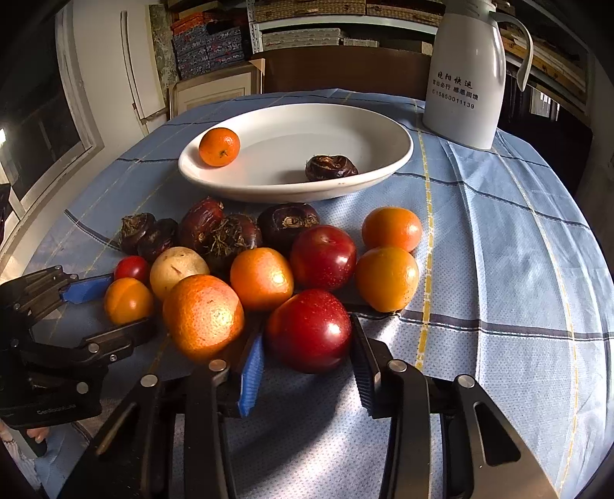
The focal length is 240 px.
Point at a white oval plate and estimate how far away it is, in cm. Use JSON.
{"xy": [395, 138], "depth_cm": 22.8}
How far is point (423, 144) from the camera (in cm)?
27.9
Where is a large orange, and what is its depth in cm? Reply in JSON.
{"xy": [203, 318], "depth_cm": 9.4}
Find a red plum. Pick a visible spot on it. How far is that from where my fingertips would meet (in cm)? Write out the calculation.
Where the fingertips would meet: pixel (310, 326), depth ≈ 12.9 cm
Red plum: pixel (309, 330), depth ≈ 9.5 cm
Ahead = object depth - fingertip depth = 9.5 - 12.9 = -3.4 cm
Right of the fingertips ≈ -0.1 cm
Down from the fingertips ≈ -0.8 cm
Straight-line distance = sqrt(ahead^2 + right^2 + down^2) = sqrt((-3.4)^2 + (-0.1)^2 + (-0.8)^2) = 3.5 cm
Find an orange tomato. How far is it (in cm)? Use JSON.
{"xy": [129, 300], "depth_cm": 11.4}
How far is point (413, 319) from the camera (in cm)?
12.8
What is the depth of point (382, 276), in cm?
11.7
